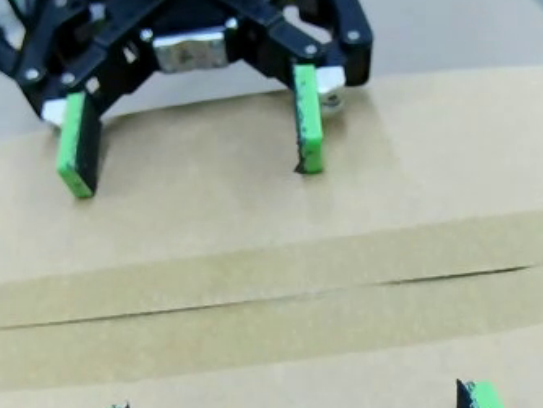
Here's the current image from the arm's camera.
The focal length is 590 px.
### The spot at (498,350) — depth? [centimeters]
15cm

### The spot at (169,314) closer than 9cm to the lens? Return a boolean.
false

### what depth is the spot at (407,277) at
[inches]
7in

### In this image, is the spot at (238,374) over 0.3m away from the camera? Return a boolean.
false

